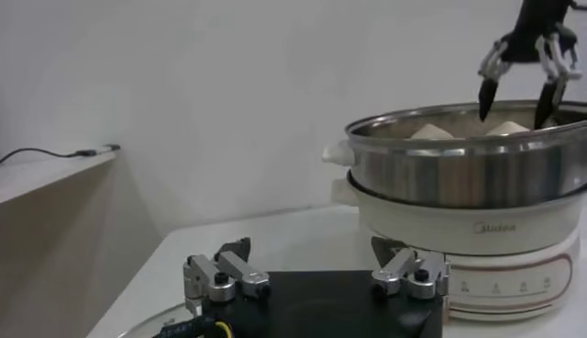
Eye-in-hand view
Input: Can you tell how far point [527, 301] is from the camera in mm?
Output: 316
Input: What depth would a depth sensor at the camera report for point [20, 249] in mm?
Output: 738
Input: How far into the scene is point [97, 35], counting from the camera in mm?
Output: 627
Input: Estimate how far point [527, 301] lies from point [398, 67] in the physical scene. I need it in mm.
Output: 503
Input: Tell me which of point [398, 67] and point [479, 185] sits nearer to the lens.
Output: point [479, 185]
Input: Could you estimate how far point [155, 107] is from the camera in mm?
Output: 666
